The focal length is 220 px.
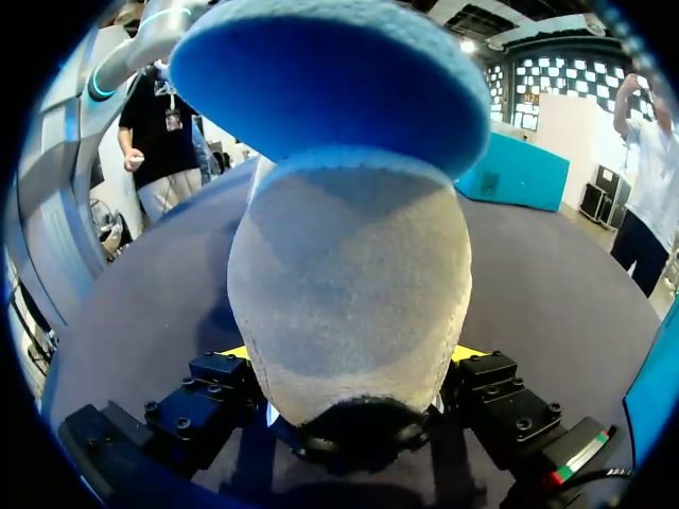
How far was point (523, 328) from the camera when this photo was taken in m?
0.14

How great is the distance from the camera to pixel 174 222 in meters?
0.31

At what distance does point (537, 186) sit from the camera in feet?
1.14

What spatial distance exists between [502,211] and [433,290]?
15.55 inches

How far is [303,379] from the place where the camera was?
54 mm

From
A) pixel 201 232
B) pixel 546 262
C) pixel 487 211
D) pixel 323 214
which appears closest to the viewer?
pixel 323 214

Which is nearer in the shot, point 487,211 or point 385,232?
point 385,232

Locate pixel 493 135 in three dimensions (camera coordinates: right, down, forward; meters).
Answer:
(0.248, -0.224, 0.294)

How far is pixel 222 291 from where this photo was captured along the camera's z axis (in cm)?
17.7

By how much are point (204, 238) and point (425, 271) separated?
306mm

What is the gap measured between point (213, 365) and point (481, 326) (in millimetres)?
171

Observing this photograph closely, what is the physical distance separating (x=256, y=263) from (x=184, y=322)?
15.8 cm

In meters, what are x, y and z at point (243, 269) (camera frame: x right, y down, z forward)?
(-0.029, 0.002, 0.053)

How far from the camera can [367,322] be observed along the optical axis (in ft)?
0.17

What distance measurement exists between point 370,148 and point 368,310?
0.126 feet

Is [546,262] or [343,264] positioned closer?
[343,264]

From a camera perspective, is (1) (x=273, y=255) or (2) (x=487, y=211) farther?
(2) (x=487, y=211)

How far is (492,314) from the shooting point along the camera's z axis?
0.15m

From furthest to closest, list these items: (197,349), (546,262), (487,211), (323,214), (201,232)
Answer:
(487,211)
(201,232)
(546,262)
(197,349)
(323,214)

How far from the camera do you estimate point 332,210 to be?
48mm

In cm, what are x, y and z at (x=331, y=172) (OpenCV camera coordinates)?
(-0.5, -2.1, 4.9)

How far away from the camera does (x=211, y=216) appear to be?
1.031 feet

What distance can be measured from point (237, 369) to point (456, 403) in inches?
3.30
